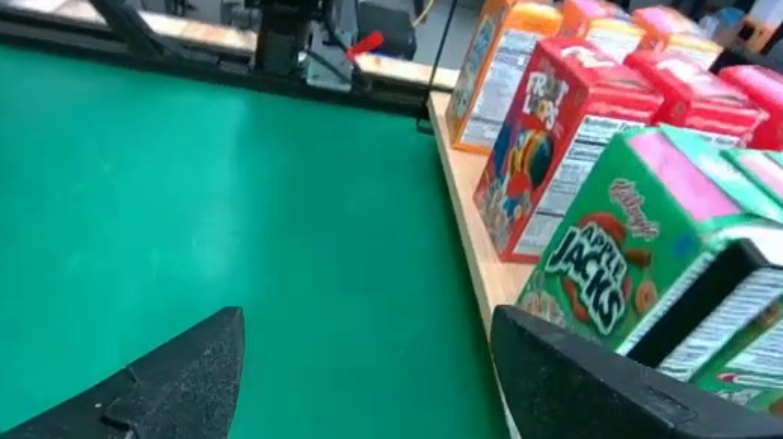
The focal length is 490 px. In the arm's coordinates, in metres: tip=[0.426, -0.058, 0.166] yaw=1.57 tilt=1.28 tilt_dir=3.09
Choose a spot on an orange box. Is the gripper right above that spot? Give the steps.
Orange box: pixel (673, 33)
Where the gripper would land: below the picture
Offset right in the picture ≈ 0.235 m
Offset up in the picture ≈ 0.304 m
Picture right, in the arm's axes = (cos(yaw), sin(yaw)) = (cos(1.57), sin(1.57)) = (0.001, 1.000)
Picture up, in the arm's axes = (-sin(yaw), cos(yaw)) = (-1.000, 0.001)
Move = offset right × picture right + offset up × picture up = 0.235 × (0.001, 1.000) + 0.304 × (-1.000, 0.001) = (-0.304, 0.235) m
Goal = tip + move = (0.426, -0.058) + (-0.304, 0.235) = (0.122, 0.177) m
Distance to move = √((-0.304)² + 0.235²) = 0.384 m
Lined up (within 0.02 m)? 0.384 ≥ 0.02, so no
